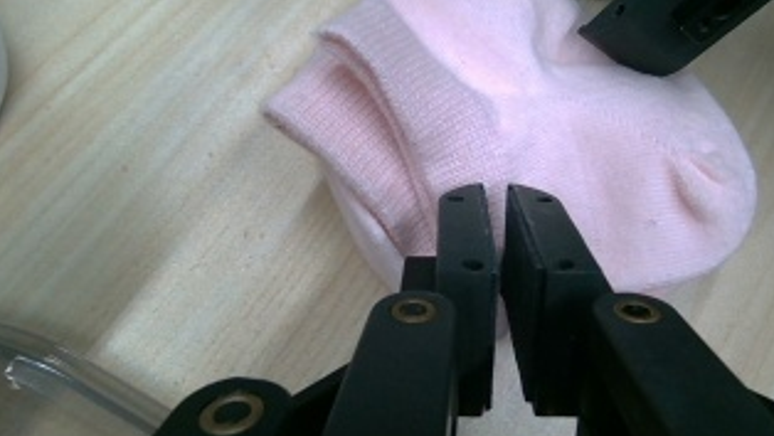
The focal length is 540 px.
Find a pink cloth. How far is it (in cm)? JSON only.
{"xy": [452, 92], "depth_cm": 10.1}
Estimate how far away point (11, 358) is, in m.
0.101
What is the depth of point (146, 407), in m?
0.105
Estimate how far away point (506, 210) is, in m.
0.096
